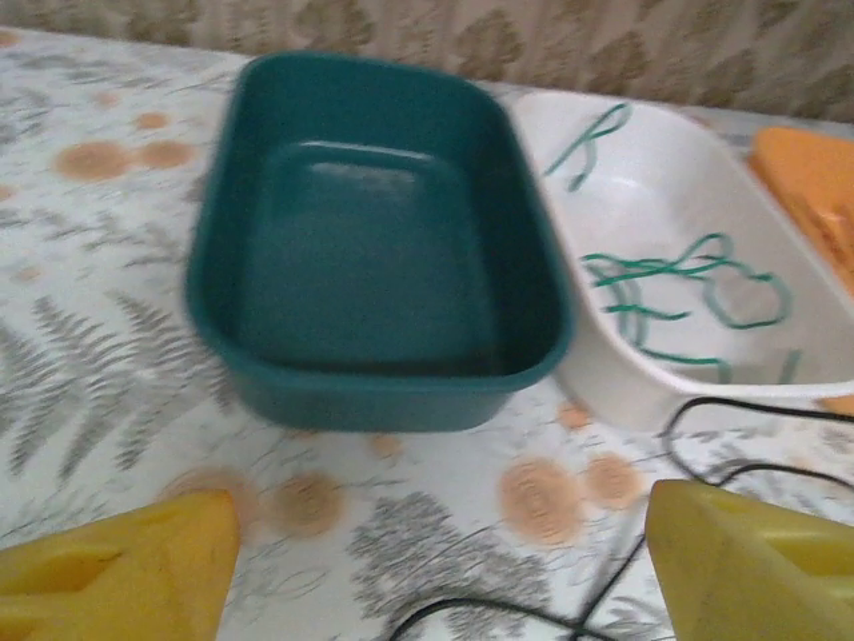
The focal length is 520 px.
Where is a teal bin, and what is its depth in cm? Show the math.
Position in the image: (227, 306)
Opposite edges: (195, 229), (561, 266)
Span in the image = √((561 - 195)² + (266 - 229)²) = 368 px
True span ≈ 16.2 cm
Distance from the camera = focal length · true span / span in the image = 520 · 16.2 / 368 = 22.9 cm
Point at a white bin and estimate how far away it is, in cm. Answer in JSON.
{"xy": [601, 369], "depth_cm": 24.3}
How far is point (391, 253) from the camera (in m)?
0.318
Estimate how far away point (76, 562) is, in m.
0.073
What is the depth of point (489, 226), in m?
0.329
